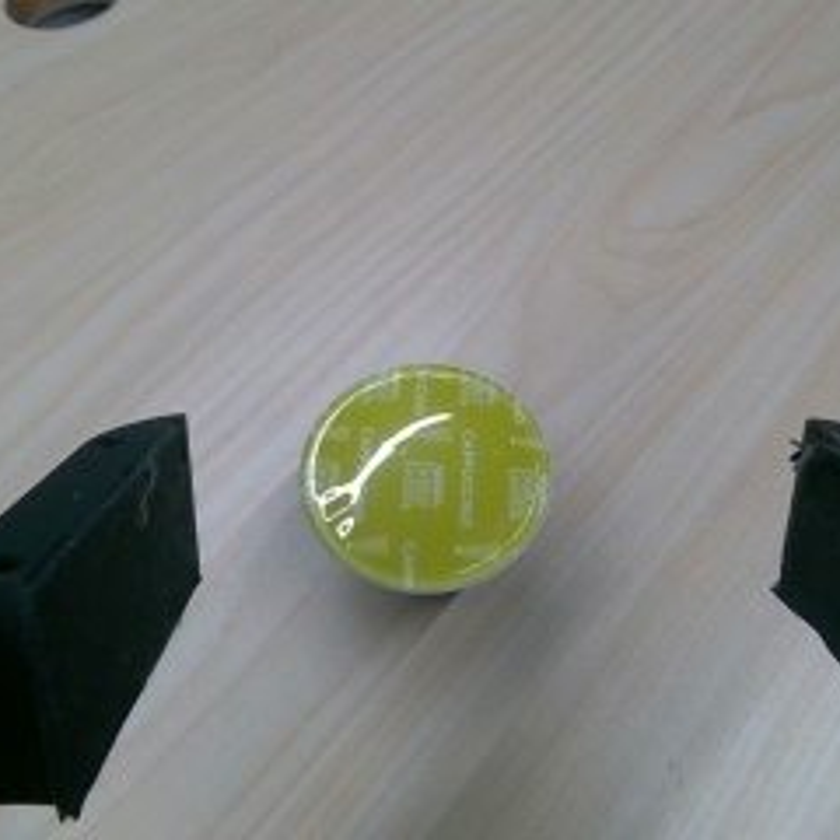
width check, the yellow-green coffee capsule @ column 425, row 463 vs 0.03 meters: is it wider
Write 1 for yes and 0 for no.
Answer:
1
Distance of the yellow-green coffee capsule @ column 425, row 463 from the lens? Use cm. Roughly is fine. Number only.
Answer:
16
